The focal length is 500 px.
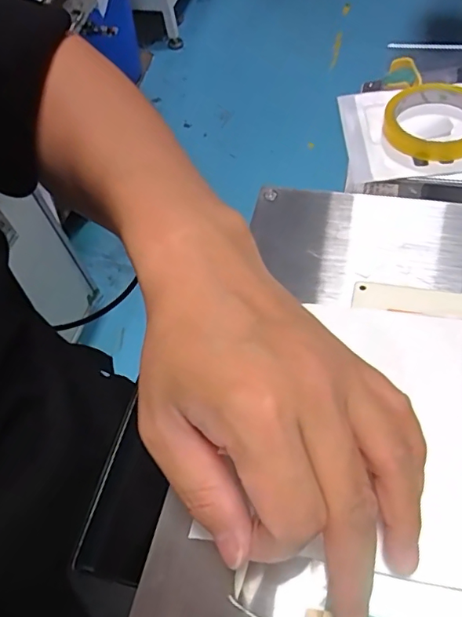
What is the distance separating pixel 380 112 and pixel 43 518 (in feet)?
1.446

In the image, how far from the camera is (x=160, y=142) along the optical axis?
276 mm

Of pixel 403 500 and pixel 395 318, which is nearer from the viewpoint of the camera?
pixel 403 500

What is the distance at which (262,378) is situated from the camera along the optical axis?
0.548ft

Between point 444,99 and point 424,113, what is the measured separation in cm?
2.2

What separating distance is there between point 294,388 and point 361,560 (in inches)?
2.60

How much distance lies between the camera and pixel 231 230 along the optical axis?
22.3 cm

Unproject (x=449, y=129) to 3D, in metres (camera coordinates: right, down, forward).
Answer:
(0.203, -0.166, 0.443)

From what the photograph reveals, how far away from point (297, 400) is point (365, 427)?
32 millimetres

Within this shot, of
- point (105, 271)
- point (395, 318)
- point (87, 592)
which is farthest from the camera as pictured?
point (105, 271)

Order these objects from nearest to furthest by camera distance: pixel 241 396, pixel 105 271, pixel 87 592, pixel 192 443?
pixel 241 396 < pixel 192 443 < pixel 87 592 < pixel 105 271

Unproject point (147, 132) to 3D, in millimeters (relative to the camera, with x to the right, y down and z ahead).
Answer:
(-45, -98, 283)

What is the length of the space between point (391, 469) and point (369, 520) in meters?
0.019

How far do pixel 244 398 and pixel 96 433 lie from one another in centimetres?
18.8

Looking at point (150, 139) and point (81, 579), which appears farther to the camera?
point (150, 139)

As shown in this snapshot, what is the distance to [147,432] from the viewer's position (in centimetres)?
19.3

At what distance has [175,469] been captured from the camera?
7.43 inches

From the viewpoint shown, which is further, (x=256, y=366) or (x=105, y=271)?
(x=105, y=271)

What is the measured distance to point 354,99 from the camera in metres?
0.482

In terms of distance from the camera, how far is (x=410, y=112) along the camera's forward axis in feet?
1.569

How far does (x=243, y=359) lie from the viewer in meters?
0.171

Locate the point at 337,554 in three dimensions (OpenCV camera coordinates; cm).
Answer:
(3.8, 8.6, 17.1)

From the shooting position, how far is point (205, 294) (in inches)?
7.68
